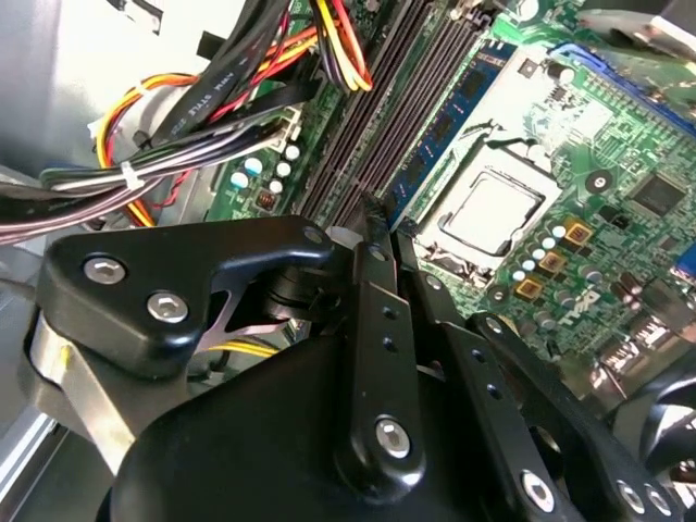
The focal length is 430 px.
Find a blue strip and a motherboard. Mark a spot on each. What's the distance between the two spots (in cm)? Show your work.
Blue strip: pixel (486, 64), depth ≈ 14.2 cm
Motherboard: pixel (525, 141), depth ≈ 18.7 cm
Difference across the image ≈ 3.4 cm
Depth difference = 18.7 − 14.2 = 4.5 cm
Total distance = √(difference across the image² + depth difference²) = √(3.4² + 4.5²) = 5.6 cm
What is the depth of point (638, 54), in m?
0.123
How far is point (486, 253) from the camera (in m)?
0.212
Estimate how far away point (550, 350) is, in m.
0.253
